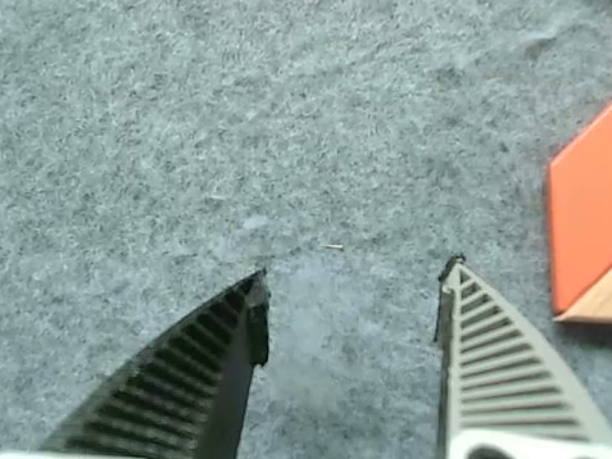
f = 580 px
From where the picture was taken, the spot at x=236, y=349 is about 11 centimetres away.
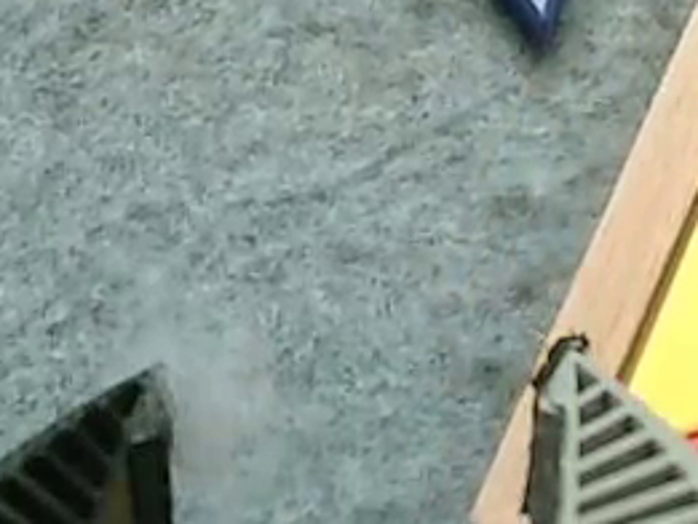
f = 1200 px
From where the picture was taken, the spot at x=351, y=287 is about 18 centimetres away.
